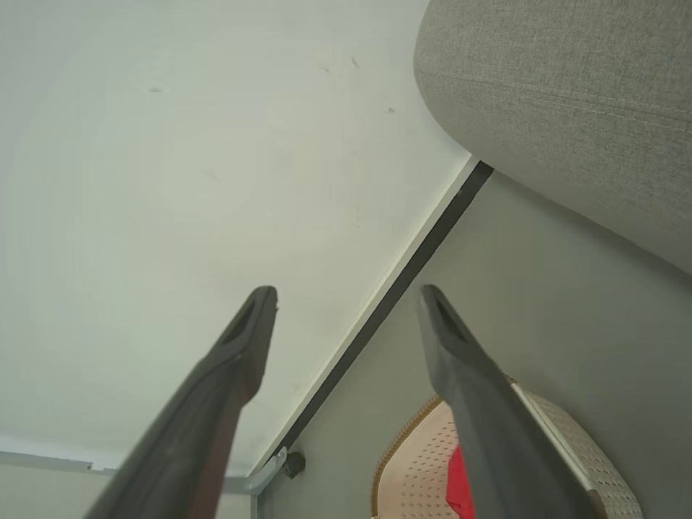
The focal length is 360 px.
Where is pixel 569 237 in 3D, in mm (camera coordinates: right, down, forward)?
(335, -34, 513)

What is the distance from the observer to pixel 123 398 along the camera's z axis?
2.658ft

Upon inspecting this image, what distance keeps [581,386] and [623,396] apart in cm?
5.1

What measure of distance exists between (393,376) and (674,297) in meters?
0.507

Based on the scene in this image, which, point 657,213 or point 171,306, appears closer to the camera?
point 657,213

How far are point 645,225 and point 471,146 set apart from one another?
24.8 centimetres

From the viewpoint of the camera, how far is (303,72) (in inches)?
21.81

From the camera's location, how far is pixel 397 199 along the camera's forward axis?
0.688 m

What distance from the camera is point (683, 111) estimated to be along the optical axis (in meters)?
0.157

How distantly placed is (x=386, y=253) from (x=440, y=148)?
22.9cm

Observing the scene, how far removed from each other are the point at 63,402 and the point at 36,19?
0.758 meters

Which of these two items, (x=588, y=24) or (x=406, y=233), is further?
(x=406, y=233)

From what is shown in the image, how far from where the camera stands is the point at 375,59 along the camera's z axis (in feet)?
1.843

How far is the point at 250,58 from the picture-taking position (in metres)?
0.532

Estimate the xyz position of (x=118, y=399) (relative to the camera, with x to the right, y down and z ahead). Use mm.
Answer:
(-539, 332, 810)

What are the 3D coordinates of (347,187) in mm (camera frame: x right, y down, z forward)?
(4, -133, 659)

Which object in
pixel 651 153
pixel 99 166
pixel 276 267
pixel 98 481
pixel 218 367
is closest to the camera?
pixel 218 367

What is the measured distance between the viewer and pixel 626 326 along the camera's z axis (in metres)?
0.407

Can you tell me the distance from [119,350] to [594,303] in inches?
34.72

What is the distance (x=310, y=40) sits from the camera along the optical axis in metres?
0.535

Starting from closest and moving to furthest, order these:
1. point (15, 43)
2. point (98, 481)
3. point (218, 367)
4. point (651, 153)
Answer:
point (218, 367) < point (651, 153) < point (15, 43) < point (98, 481)

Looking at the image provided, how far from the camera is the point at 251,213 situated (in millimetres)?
649

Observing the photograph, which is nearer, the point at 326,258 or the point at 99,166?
the point at 99,166
